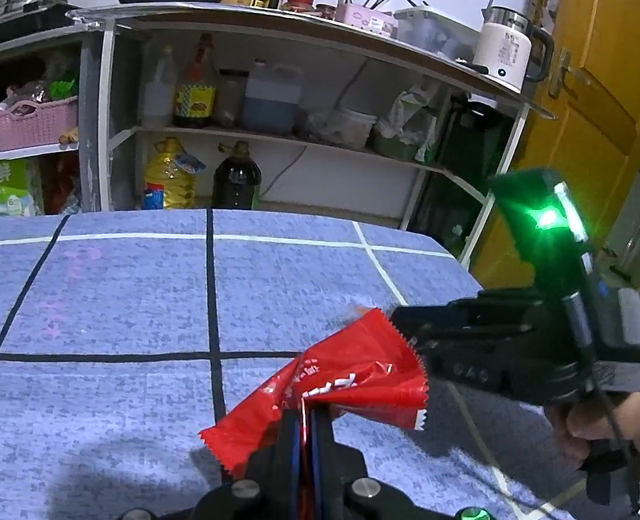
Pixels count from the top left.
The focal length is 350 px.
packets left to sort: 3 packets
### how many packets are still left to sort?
there are 3 packets left to sort.

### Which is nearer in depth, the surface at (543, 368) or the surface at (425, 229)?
The surface at (543, 368) is closest.

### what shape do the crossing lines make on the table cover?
squares or rectangles

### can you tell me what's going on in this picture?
a gripper holds a crinkled red packet over a blue table with lines on it, while a hand holds another dark device with a green light on the right and shelves of bottles and containers stand behind.

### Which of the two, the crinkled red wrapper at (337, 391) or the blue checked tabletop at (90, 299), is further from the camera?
Farther: the blue checked tabletop

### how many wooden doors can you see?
there is one wooden door.

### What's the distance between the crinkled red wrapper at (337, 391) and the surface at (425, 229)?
Just about 126 centimetres.

